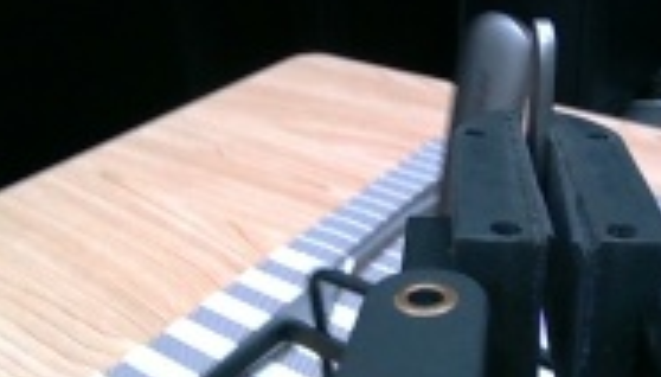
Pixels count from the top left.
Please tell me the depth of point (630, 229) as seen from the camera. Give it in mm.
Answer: 75 millimetres
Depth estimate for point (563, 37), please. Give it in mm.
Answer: 1543 millimetres
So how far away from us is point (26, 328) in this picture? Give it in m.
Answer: 0.402 metres
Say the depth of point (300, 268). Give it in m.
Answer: 0.416 metres
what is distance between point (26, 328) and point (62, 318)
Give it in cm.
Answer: 1.6 centimetres
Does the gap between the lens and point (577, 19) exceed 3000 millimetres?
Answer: no
